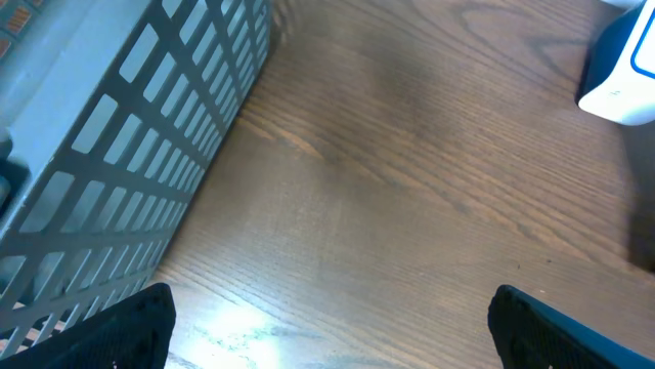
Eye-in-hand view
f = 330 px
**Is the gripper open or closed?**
The gripper is open, with its two fingers far apart.

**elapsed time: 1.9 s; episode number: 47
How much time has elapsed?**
1.9 s

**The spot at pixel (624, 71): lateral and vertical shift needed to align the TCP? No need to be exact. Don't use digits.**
thirty-two centimetres to the right, three centimetres up

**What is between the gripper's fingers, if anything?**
Nothing, just bare table beyond them

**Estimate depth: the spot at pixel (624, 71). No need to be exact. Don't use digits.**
thirty-six centimetres

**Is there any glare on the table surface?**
Yes, there is a bright patch of reflected light on the wood near the bottom of the photo.

